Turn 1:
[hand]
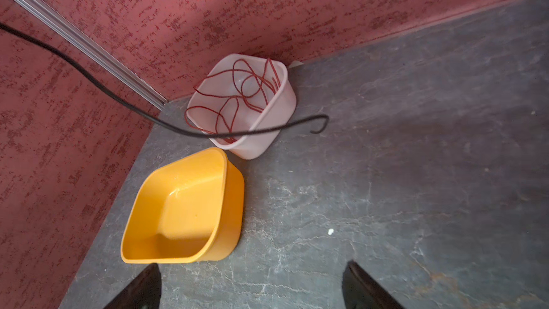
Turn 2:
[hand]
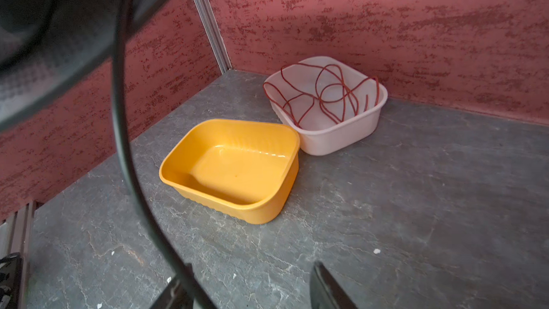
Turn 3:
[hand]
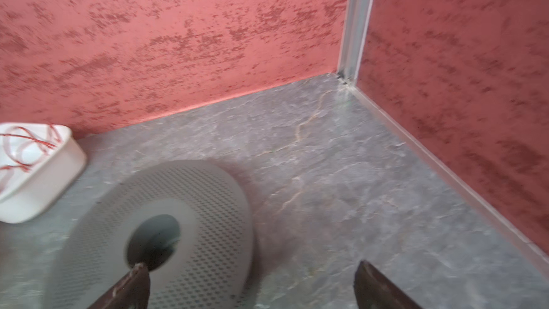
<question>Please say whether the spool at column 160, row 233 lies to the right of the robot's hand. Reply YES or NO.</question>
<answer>NO</answer>
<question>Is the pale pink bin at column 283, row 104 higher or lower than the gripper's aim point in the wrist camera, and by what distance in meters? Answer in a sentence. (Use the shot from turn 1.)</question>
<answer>In the gripper's frame, the pale pink bin at column 283, row 104's up/down displacement from the approach line is 0.008 m up.</answer>
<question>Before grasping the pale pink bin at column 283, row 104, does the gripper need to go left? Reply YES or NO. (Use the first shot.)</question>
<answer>NO</answer>
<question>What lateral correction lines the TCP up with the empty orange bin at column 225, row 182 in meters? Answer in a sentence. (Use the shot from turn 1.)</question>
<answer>Seen from the wrist camera, the empty orange bin at column 225, row 182 is offset from the fingertips by 0.029 m to the left.</answer>
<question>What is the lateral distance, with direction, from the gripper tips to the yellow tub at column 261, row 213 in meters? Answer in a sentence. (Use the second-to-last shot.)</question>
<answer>In the left-right direction, the yellow tub at column 261, row 213 is displaced from the claw by 0.020 m to the right.</answer>
